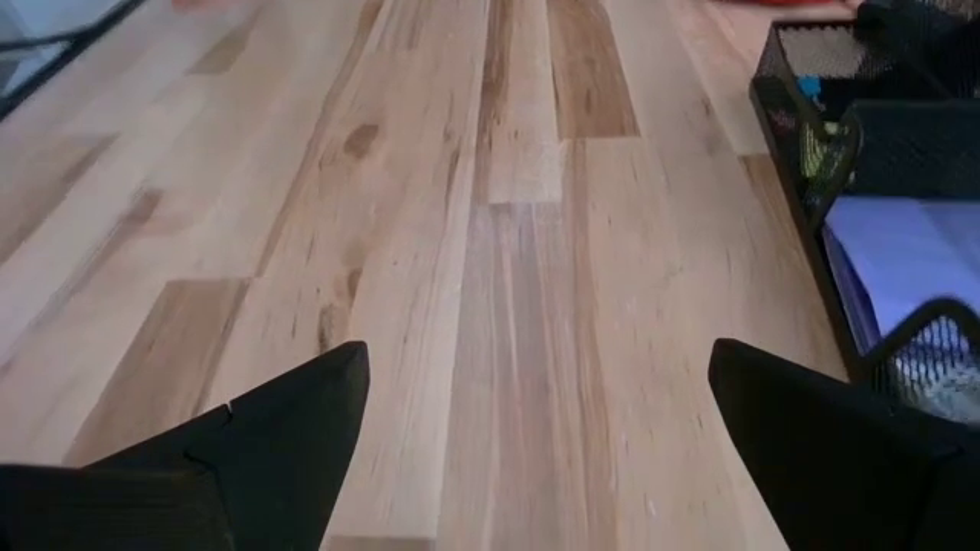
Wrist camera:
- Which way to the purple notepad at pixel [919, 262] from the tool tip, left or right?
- right
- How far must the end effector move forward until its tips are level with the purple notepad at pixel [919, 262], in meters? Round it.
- 0.07 meters
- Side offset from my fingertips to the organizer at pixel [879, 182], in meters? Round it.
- right by 0.14 meters
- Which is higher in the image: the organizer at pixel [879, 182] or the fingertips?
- the organizer at pixel [879, 182]
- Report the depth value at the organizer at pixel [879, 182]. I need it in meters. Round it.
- 0.20 meters
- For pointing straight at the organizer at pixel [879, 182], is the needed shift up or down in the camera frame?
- up
